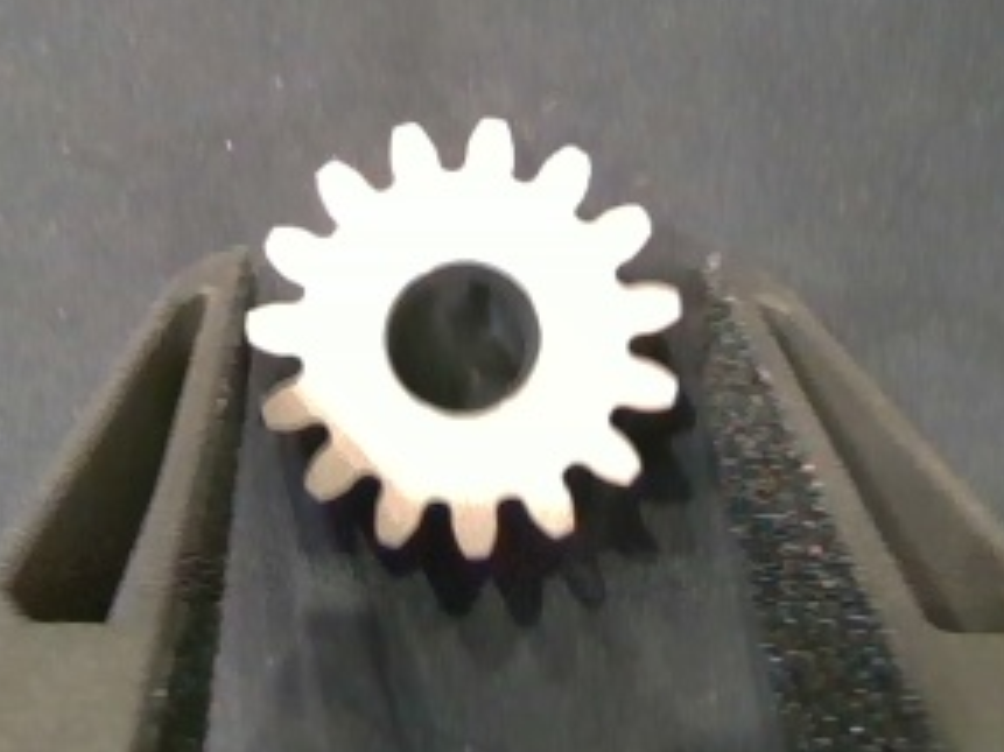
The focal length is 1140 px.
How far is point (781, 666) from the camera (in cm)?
9.6
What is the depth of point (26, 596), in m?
0.079
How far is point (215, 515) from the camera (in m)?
0.092
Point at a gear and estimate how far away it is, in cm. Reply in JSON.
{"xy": [460, 327], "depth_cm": 13.6}
